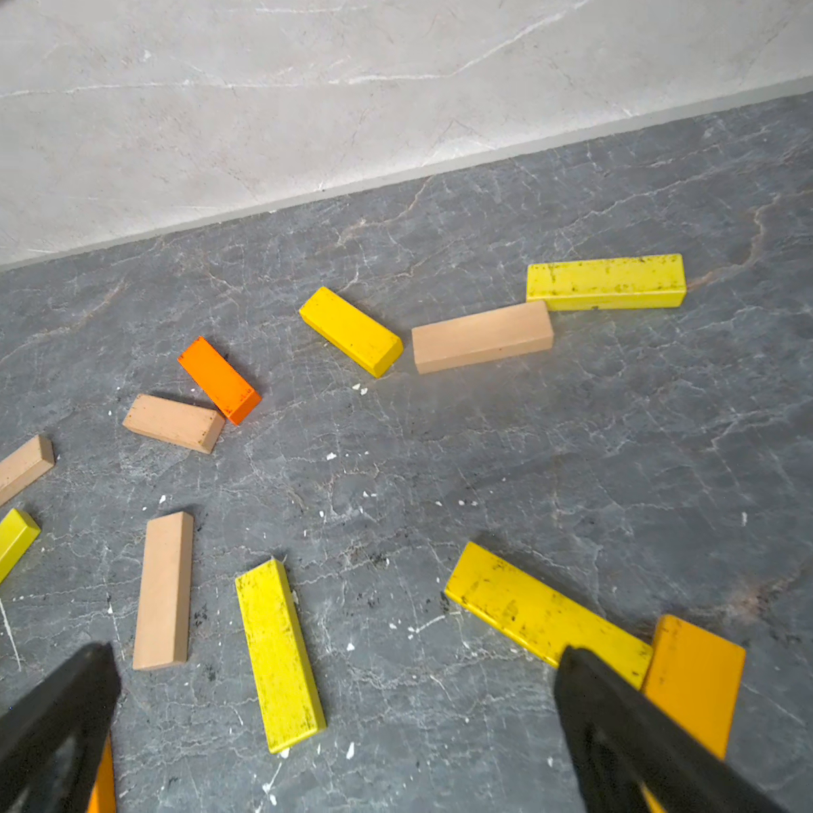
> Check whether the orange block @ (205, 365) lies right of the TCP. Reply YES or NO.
NO
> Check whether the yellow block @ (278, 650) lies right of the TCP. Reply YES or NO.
NO
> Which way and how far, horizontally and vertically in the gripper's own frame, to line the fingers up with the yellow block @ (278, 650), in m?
The in-plane displacement from the gripper axis to the yellow block @ (278, 650) amounts to 0.038 m to the left and 0.143 m down.
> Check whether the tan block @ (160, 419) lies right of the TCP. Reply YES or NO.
NO
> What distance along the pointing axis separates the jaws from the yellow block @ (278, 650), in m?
The approach depth from the fingertips to the yellow block @ (278, 650) is about 0.111 m.
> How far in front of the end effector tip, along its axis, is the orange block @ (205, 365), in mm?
The forward offset of the orange block @ (205, 365) from the gripper's fingertips along the approach axis is 293 mm.
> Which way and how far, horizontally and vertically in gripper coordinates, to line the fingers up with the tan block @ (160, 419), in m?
In the gripper frame, pointing the fingers straight at the tan block @ (160, 419) calls for a shift of 0.150 m to the left and 0.086 m down.
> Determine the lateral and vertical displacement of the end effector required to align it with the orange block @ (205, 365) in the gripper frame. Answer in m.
To center the orange block @ (205, 365) on the tool axis, the gripper moves 0.117 m to the left and 0.054 m down.
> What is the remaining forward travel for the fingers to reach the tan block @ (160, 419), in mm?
The forward distance from the fingertips along the gripper's pointing direction to the tan block @ (160, 419) is 264 mm.
